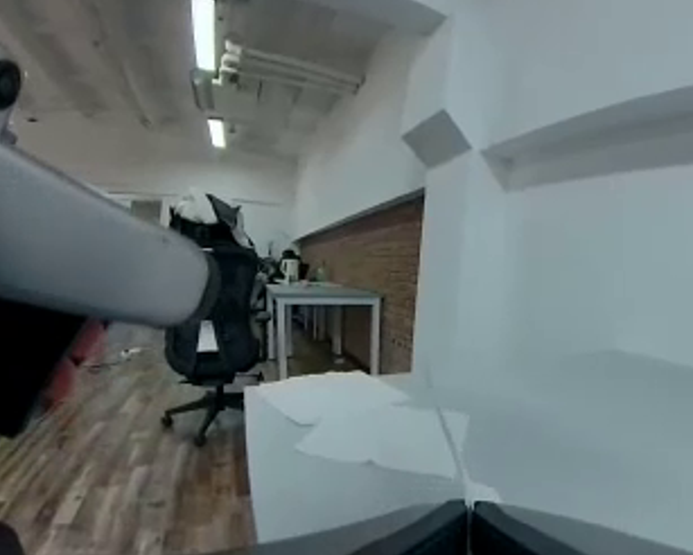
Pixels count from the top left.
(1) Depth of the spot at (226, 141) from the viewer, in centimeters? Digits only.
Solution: 600.1
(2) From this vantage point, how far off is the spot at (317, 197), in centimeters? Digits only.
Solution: 489.3
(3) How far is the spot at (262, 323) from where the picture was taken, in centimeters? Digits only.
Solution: 216.9
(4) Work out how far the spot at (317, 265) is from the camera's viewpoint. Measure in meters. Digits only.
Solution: 5.381
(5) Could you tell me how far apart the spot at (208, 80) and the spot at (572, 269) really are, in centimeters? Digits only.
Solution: 408.1
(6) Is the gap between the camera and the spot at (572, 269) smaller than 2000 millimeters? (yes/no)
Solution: yes
